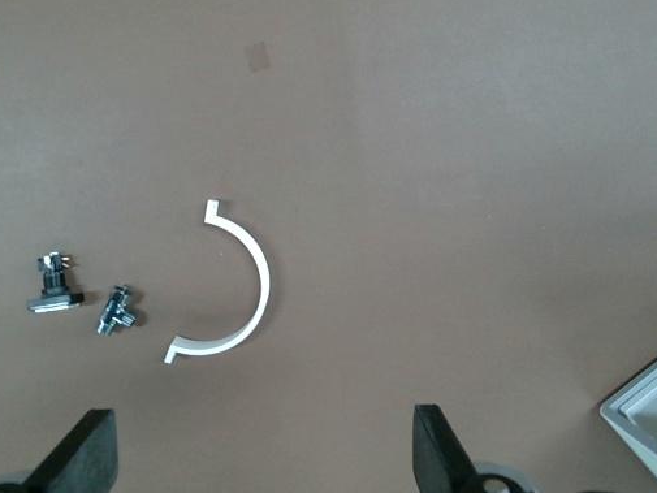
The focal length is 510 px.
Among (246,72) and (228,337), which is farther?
(228,337)

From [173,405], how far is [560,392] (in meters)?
0.46

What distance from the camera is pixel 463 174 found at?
0.57 meters

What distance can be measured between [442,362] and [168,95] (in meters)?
0.44

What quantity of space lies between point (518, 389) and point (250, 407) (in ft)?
1.03

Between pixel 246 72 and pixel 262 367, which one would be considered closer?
pixel 246 72

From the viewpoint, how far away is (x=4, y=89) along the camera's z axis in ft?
1.76

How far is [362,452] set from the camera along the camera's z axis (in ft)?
2.00

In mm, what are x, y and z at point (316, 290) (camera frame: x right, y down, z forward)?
(-14, 50, 582)

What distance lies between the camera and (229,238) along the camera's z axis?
0.57 meters

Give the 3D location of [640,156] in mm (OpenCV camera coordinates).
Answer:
(346, -100, 574)

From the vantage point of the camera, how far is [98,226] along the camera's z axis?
1.847 feet

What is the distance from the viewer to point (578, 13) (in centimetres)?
54.9

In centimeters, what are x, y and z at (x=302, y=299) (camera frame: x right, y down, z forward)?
(-3.1, 6.1, 58.3)

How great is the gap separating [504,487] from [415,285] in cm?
48.2

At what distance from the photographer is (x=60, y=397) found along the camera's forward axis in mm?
589

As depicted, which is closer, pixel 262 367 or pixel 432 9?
pixel 432 9

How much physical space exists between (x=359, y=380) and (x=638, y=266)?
343 mm

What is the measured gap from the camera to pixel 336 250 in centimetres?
57.6

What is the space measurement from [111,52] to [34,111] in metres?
0.11

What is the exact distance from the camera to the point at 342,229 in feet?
1.88
